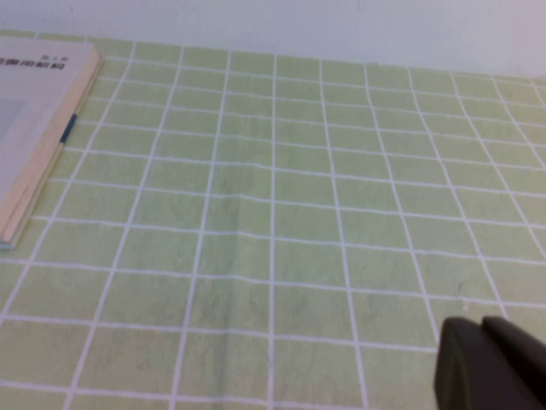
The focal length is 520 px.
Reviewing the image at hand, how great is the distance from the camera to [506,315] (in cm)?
33.8

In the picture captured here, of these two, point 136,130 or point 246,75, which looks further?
point 246,75

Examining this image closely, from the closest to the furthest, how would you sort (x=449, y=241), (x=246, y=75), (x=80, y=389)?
(x=80, y=389), (x=449, y=241), (x=246, y=75)

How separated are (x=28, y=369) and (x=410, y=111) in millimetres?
407

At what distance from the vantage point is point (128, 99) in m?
0.47

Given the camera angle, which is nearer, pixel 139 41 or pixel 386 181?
pixel 386 181

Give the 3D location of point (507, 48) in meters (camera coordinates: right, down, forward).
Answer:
(0.262, -0.186, 0.578)

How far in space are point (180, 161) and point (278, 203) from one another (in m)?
0.09

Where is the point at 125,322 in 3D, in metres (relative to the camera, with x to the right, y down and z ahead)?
(-0.082, 0.060, 0.294)

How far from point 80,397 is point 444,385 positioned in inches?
8.01

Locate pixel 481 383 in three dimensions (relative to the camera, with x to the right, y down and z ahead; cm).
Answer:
(3.5, 2.8, 8.8)

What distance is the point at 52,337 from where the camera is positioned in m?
0.28

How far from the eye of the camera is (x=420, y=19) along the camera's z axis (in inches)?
21.74

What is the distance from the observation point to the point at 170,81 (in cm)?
50.3

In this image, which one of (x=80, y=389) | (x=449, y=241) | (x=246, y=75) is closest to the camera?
(x=80, y=389)

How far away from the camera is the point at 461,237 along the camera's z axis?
1.271 feet

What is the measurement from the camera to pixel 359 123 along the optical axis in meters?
0.49

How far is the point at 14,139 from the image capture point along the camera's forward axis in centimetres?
37.4

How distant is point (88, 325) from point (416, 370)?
186 millimetres

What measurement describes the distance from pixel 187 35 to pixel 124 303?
1.149ft

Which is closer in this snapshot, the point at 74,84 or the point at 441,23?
the point at 74,84

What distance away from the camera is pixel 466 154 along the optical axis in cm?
47.3

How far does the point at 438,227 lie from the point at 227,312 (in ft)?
0.59
